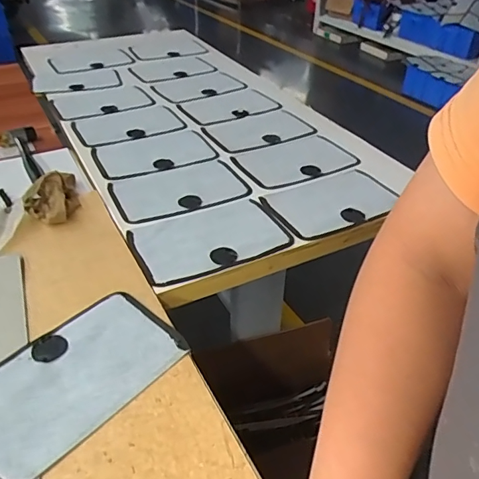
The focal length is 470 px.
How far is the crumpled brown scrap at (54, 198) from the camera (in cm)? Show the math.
Edge pixels: (22, 201), (79, 201)
Physical size ≈ 9.2 cm
Size in the image = 79 - 22 = 57 px
Distance = focal length * physical size / size in the image = 470 * 9.2 / 57 = 75.9 cm
